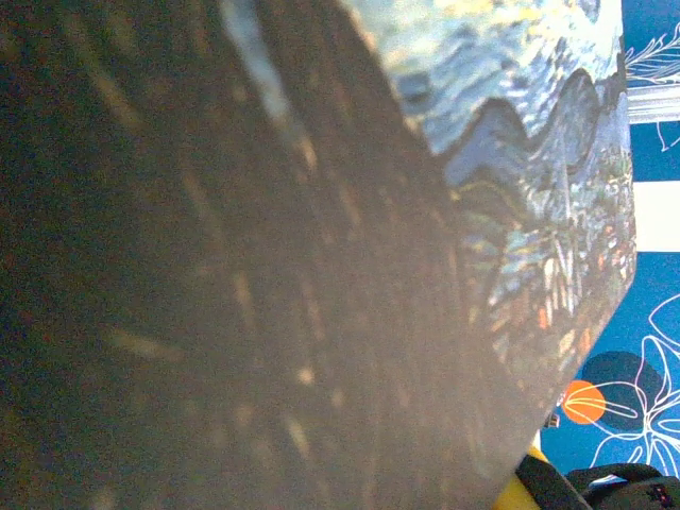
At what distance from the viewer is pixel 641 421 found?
585 mm

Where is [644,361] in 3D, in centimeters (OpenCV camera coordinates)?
(44.0, 15.6, 59.9)

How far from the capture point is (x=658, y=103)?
643 mm

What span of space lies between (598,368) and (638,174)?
1.016 ft

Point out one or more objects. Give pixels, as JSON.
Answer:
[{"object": "tin box", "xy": [510, 159]}]

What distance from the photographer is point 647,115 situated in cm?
65.5

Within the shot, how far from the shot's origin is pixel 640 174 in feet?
2.14

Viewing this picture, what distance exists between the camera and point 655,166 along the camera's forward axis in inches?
25.53

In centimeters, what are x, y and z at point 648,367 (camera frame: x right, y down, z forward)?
(44.4, 16.3, 59.6)

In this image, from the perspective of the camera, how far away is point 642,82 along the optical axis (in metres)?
0.63

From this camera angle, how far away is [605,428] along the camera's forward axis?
59.5 centimetres

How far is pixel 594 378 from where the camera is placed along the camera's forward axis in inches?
24.08

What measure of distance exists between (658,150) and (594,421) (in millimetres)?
430
